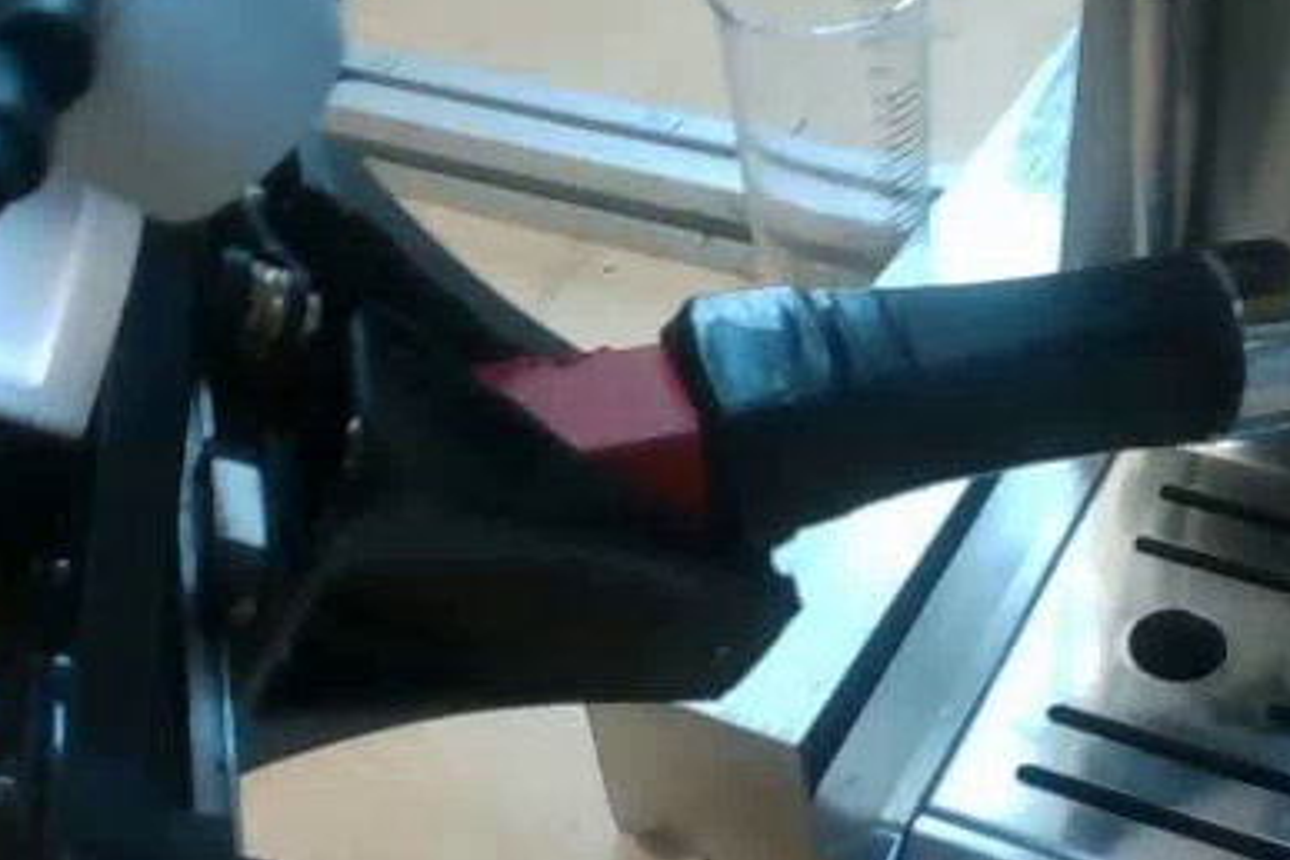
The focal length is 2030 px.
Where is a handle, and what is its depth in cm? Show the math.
Pixel: (841, 398)
Edges: (705, 428), (1233, 303)
Size in the image = √((1233 - 705)² + (428 - 303)²) = 543 px
Physical size ≈ 7.1 cm
Depth = focal length × physical size / size in the image = 2030 × 7.1 / 543 = 26.5 cm
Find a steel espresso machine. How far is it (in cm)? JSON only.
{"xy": [1115, 755], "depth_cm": 36.9}
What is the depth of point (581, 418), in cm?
25.1
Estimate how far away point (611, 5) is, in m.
0.698
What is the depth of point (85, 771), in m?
0.179
